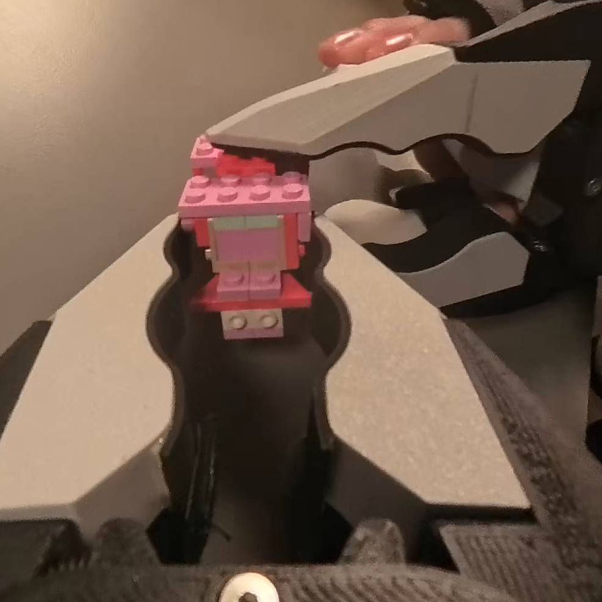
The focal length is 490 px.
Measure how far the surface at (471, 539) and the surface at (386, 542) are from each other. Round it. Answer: 1 centimeter
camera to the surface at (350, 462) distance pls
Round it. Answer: 7 centimeters
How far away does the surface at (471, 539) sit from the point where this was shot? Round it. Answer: 6 centimeters
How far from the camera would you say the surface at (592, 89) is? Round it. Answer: 14 centimeters
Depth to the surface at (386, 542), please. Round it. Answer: 6 centimeters
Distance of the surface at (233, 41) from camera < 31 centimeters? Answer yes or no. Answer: yes
